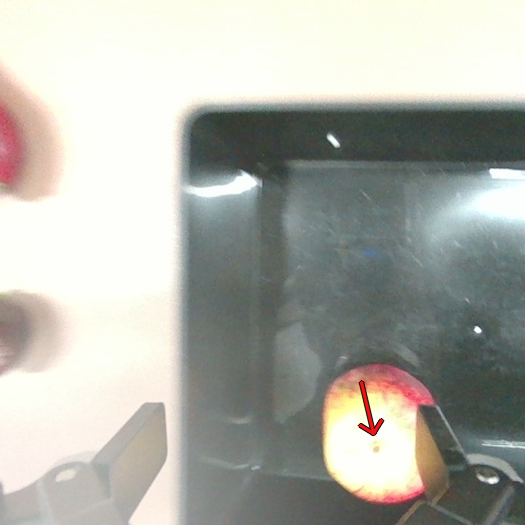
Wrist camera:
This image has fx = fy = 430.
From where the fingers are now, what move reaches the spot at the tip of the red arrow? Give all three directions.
Go 1.6 in to the right, 1.2 in down and 2.3 in forward.
